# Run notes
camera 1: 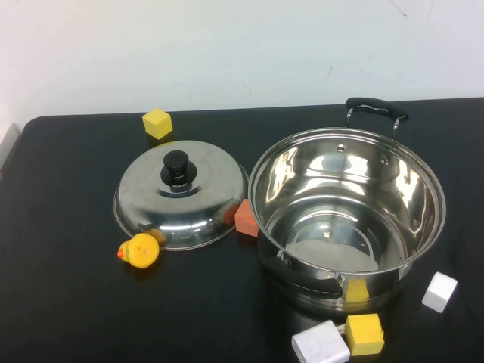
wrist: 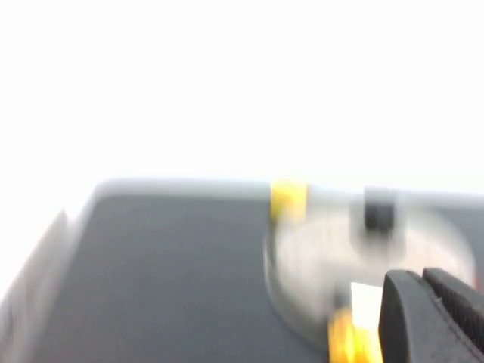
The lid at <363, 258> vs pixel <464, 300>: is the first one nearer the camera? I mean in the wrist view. No.
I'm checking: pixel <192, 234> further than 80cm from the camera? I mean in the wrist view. No.
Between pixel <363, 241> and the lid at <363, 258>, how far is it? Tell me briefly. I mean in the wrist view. That's roughly 4.1cm.
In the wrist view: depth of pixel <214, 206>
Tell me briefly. It's 61.4cm away.
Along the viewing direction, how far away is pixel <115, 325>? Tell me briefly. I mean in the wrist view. Approximately 38.7cm.
